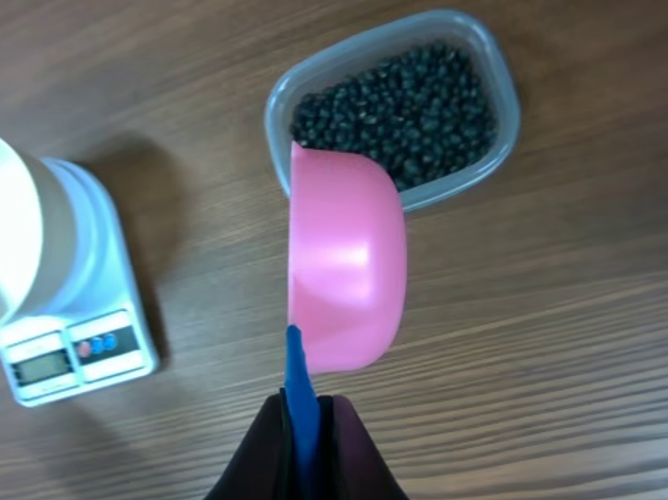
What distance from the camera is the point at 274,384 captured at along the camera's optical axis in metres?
0.40

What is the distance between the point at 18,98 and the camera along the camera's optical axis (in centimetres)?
45.3

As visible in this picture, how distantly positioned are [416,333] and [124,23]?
391 millimetres

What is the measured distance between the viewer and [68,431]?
1.435 feet

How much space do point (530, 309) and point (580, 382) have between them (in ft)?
0.21

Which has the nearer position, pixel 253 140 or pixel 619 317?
pixel 619 317

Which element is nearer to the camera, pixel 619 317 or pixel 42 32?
pixel 619 317

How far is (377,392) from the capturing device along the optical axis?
0.38m

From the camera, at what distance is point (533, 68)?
1.196 feet

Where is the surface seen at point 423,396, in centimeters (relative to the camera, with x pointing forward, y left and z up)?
(37.7, -7.1, -11.7)

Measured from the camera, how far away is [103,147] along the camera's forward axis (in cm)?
43.3

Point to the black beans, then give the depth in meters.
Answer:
(409, 111), 0.336 meters

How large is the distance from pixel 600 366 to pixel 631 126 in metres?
0.18

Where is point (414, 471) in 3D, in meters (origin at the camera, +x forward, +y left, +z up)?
(0.378, -0.064, -0.178)

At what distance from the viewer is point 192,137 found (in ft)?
1.37

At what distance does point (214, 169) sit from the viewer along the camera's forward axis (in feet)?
1.35

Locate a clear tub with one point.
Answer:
(507, 97)

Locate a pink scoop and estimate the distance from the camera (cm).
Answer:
(348, 261), 12.7 cm

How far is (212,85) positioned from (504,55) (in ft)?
0.81

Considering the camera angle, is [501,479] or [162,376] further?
[162,376]
